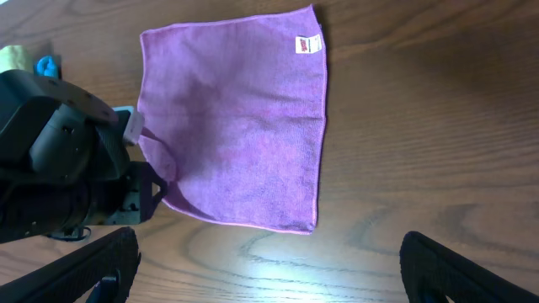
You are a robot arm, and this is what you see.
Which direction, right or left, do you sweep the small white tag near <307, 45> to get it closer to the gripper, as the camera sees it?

Left

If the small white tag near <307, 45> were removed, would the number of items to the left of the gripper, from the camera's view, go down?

No

